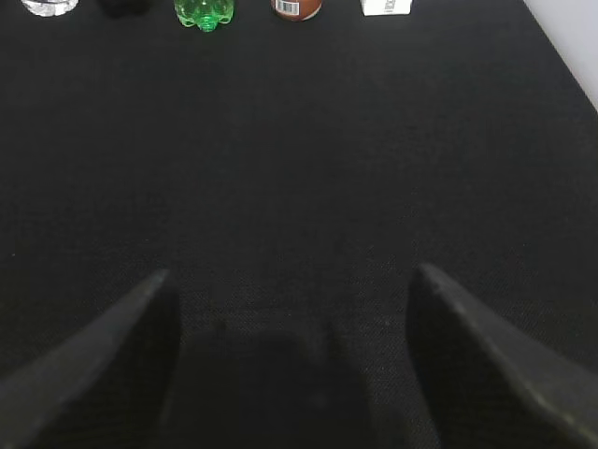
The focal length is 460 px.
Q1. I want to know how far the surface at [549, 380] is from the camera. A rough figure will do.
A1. 7 centimetres

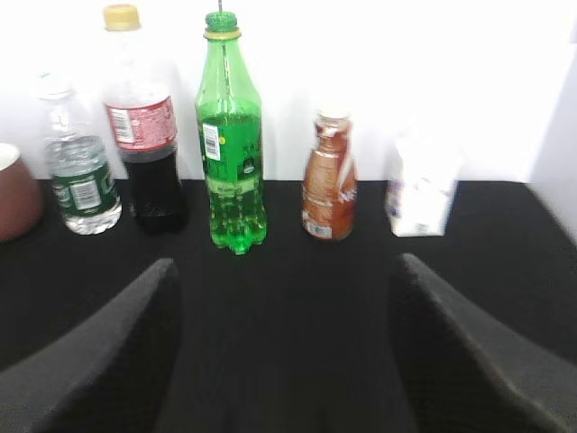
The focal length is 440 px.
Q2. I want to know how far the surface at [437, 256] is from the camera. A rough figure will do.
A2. 38 centimetres

